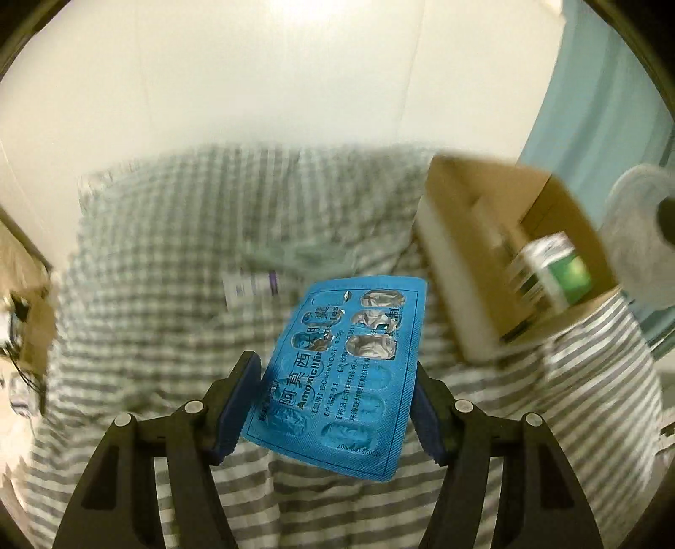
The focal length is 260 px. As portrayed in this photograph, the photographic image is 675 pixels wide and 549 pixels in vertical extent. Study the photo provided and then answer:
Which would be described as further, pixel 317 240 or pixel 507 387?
pixel 317 240

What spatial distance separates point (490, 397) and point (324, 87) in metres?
0.439

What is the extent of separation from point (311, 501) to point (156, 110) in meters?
0.509

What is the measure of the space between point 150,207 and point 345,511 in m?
0.373

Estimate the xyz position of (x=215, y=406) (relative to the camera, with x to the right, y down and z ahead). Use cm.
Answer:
(-3.8, 3.9, 7.5)

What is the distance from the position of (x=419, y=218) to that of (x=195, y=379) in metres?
0.300

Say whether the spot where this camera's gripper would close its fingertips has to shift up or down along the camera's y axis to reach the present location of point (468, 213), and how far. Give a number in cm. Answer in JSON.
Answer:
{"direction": "up", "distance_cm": 10.2}

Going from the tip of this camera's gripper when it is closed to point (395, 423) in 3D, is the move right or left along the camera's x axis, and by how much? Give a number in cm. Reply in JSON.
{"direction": "right", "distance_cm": 2.3}

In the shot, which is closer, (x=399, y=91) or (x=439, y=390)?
(x=439, y=390)

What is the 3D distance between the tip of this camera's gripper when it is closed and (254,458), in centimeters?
10.4

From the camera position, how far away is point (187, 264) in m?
0.263

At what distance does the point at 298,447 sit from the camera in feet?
0.279

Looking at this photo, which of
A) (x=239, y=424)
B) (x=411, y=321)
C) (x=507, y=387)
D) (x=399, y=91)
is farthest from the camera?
(x=399, y=91)

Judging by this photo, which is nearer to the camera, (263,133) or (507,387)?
(507,387)

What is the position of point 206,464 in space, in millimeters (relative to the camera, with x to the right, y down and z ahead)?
(-35, 49, 56)

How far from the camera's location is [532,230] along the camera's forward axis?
0.307 m

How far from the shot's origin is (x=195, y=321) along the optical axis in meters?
0.258

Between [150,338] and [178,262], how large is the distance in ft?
0.297

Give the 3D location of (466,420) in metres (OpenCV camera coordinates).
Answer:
(0.042, 0.040, 0.066)

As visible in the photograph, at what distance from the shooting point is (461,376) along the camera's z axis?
0.195m

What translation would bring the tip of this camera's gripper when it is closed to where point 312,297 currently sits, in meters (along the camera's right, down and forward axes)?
(-0.009, -0.031, 0.008)

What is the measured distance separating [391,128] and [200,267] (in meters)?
0.368

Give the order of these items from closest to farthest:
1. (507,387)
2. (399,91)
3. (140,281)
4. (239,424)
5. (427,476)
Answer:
1. (239,424)
2. (427,476)
3. (507,387)
4. (140,281)
5. (399,91)

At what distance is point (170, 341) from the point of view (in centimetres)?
23.5

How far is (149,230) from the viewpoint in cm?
25.2

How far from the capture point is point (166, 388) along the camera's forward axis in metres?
0.199

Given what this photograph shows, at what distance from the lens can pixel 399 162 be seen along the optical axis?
0.353 m
